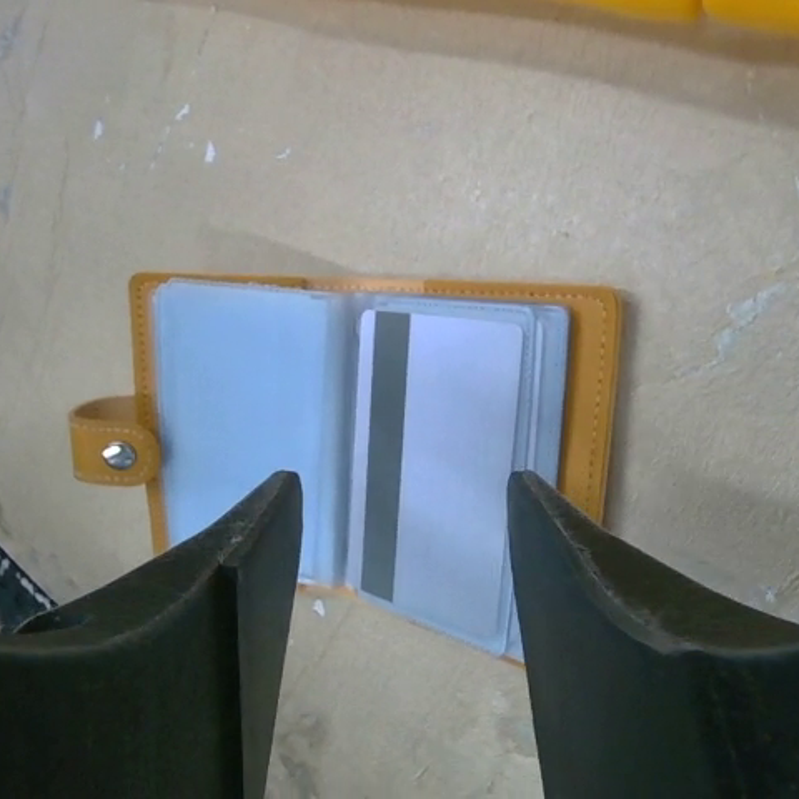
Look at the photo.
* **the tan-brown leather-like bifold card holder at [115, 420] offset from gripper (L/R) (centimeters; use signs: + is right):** -9.5
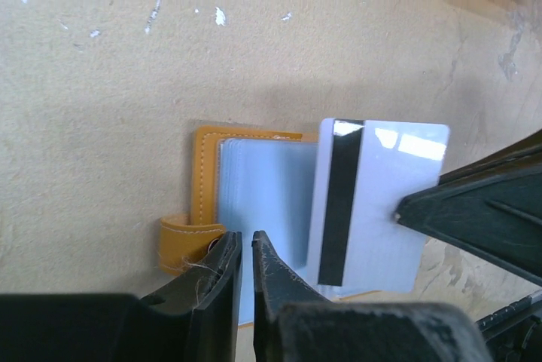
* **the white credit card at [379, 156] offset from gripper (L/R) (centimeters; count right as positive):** 5.9
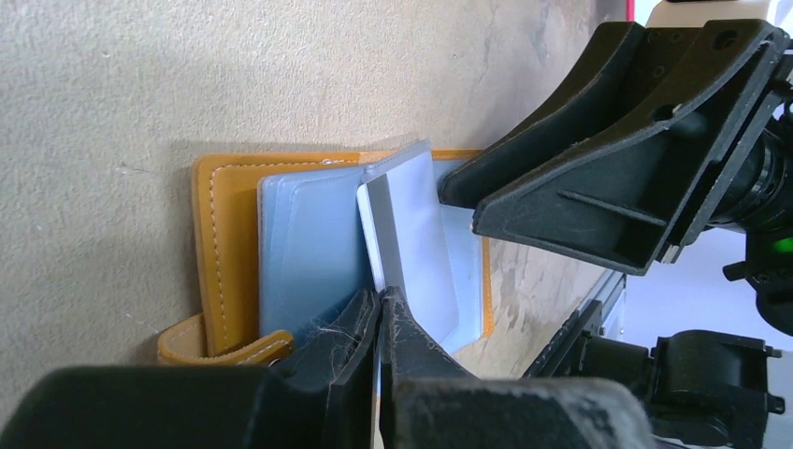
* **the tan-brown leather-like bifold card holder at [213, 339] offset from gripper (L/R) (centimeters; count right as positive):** -4.1
